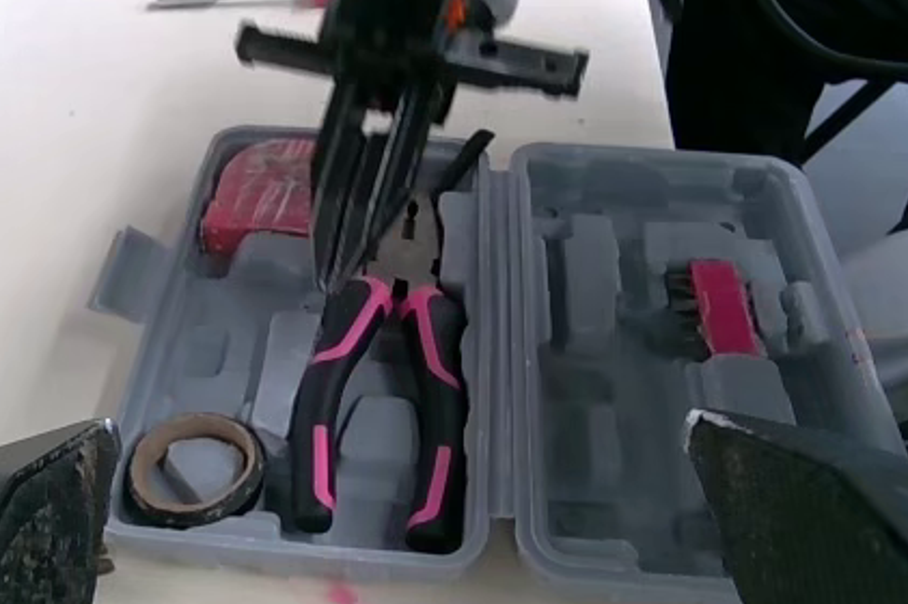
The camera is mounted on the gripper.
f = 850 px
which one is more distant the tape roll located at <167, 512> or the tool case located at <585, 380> the tool case
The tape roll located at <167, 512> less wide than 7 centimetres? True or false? true
